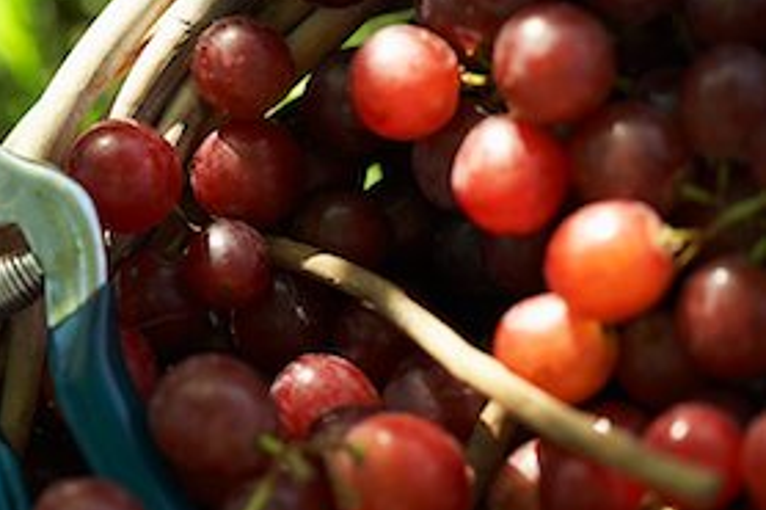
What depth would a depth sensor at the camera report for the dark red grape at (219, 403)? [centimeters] 46.1 centimeters
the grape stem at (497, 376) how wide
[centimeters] 0.5 centimeters
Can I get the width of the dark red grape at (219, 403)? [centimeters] 2.1 centimeters
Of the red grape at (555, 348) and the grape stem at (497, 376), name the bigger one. the grape stem
